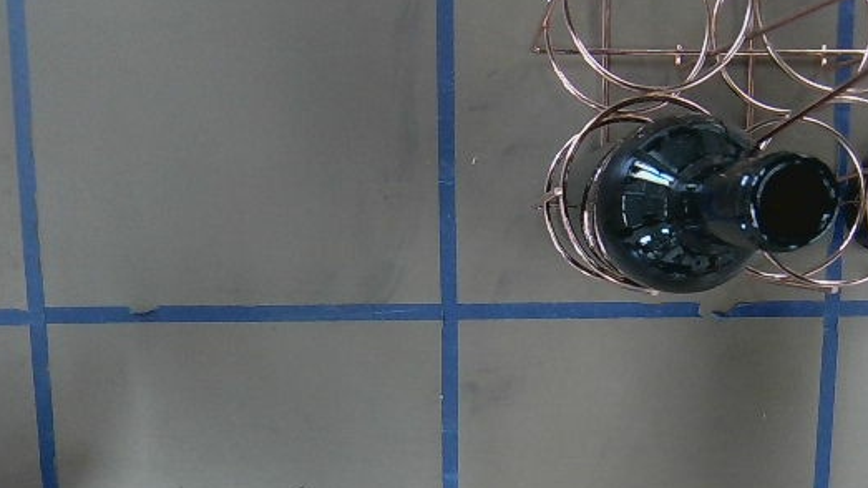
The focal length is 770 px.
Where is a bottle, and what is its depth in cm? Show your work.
Position in the image: (684, 200)
Opposite edges: (674, 116), (743, 267)
Span in pixels = √((743 − 674)² + (267 − 116)²) = 166 px
Actual span ≈ 6.5 cm
Distance = focal length × actual span ÷ span in pixels = 770 × 6.5 ÷ 166 = 30.2 cm
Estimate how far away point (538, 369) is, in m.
0.47
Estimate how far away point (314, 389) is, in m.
0.47
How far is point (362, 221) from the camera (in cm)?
45.7
